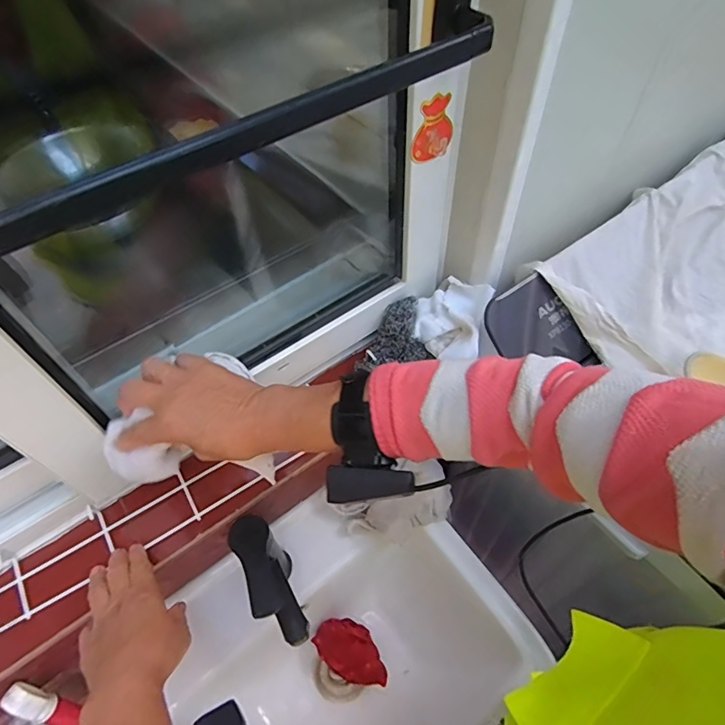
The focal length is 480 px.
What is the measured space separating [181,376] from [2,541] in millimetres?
292

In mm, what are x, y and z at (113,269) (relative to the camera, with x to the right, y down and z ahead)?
(-456, -169, 875)

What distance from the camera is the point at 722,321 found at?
0.636m

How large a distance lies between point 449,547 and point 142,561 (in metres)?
0.369

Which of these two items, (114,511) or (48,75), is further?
(48,75)

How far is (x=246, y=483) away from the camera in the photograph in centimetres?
56.3

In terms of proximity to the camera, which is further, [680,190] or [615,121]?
[615,121]

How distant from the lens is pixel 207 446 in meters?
0.401

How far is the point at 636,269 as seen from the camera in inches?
24.81

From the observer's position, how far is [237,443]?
40.3 cm

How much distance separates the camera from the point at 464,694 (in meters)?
0.613

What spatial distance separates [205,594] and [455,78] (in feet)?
2.152

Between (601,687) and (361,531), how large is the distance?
41.1cm

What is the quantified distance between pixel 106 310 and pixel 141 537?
0.526m

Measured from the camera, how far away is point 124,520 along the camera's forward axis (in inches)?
21.06

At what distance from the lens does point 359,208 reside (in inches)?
30.53

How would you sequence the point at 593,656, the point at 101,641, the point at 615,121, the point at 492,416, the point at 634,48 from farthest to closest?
the point at 615,121, the point at 634,48, the point at 101,641, the point at 492,416, the point at 593,656

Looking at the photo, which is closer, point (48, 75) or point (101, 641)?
point (101, 641)

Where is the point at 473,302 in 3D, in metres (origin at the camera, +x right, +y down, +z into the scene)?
(0.143, -0.078, 0.619)

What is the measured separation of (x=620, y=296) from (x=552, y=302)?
10.3 centimetres

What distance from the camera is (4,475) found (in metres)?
0.500

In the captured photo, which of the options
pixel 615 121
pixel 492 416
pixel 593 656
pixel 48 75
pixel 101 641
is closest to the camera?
pixel 593 656

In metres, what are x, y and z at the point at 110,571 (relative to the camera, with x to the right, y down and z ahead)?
(-0.247, 0.204, 0.468)
